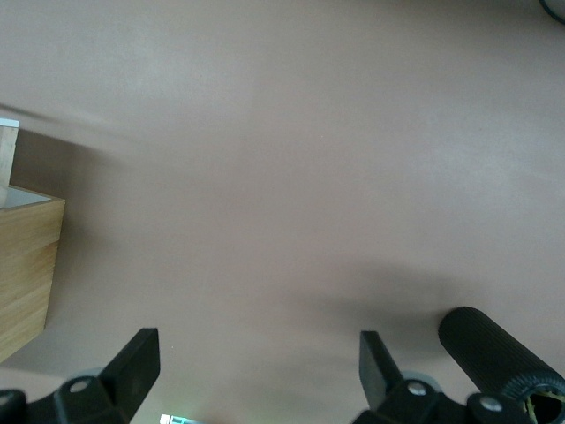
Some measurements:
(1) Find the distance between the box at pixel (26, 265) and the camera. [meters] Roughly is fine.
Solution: Depth: 0.52 meters.
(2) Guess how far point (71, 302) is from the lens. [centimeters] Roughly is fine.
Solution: I'd estimate 61 centimeters.
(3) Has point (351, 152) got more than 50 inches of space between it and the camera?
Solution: no
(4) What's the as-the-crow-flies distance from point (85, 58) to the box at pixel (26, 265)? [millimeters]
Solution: Close to 337 millimeters.
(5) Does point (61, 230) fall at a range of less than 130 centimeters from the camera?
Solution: yes
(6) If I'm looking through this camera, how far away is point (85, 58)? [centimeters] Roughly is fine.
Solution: The camera is 54 centimeters from point (85, 58).
